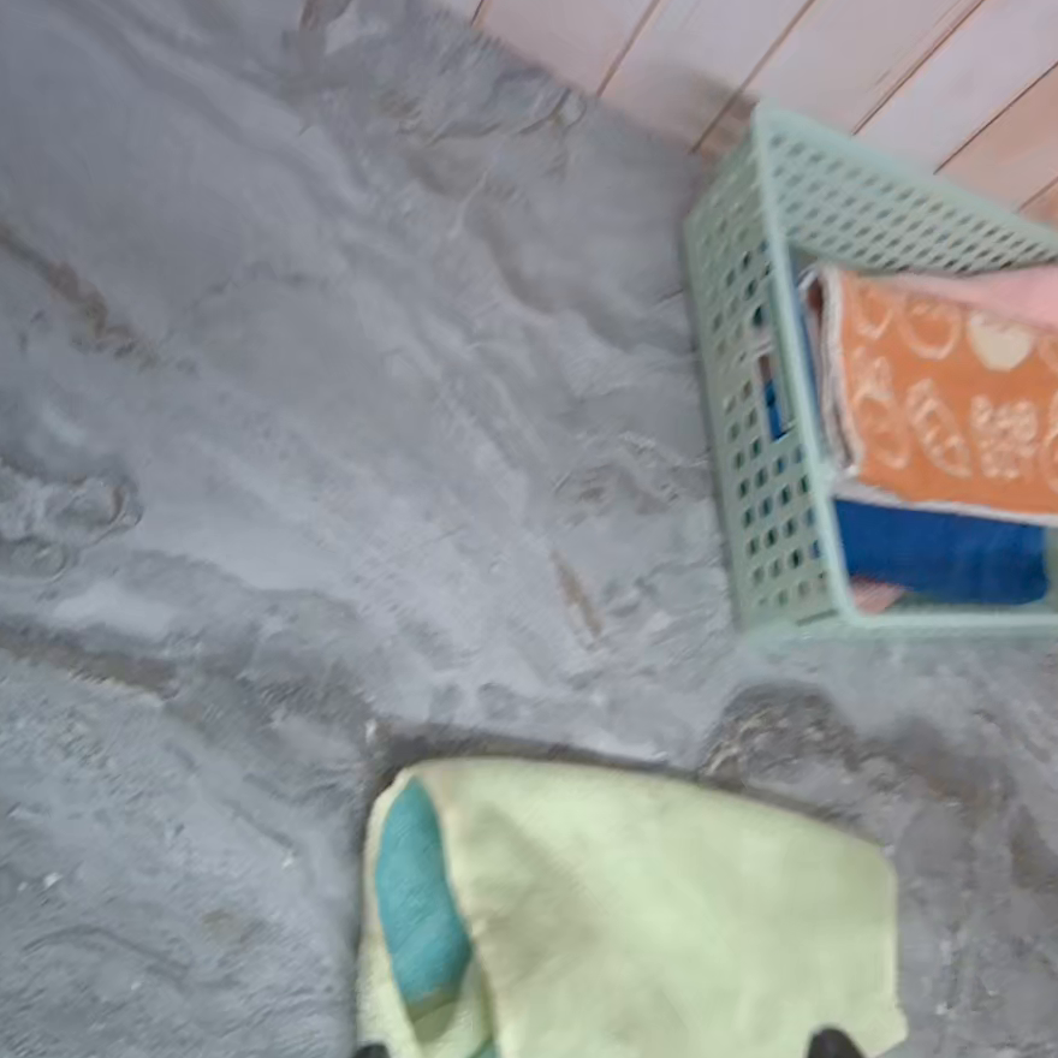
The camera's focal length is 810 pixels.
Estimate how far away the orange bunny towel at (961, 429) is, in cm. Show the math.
Actual span ≈ 13.3 cm
Edge pixels: (950, 509), (979, 305)
Apparent span = √((979 − 950)² + (509 − 305)²) = 206 px
Distance = focal length × actual span / apparent span = 810 × 13.3 / 206 = 52.3 cm
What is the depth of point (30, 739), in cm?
26.5
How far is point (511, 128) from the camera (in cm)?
42.6
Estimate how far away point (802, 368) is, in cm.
38.0
